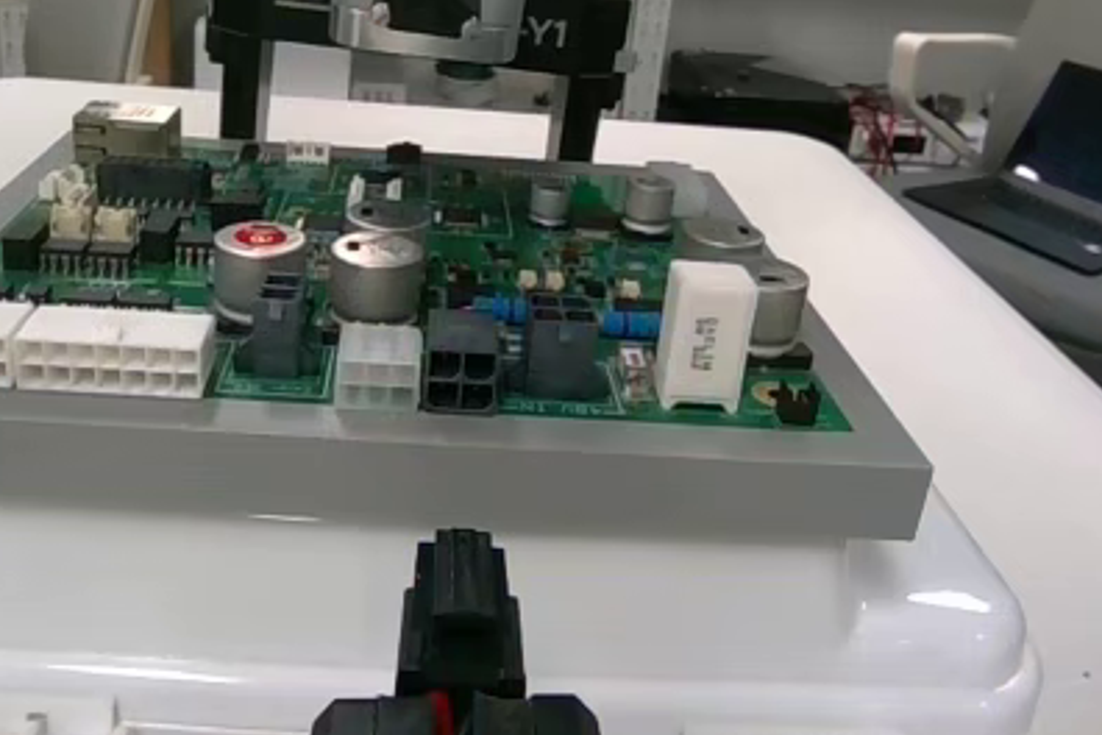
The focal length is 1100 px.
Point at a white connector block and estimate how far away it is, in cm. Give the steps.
Location: (54, 343)
Edges: (14, 347), (212, 356)
Span in pixels = √((212 - 14)² + (356 - 347)²) = 198 px
Real span ≈ 3.3 cm
Depth = focal length · real span / span in pixels = 1100 · 3.3 / 198 = 18.3 cm
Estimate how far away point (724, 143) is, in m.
0.94
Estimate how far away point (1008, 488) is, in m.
0.45
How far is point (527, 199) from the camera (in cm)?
30.4
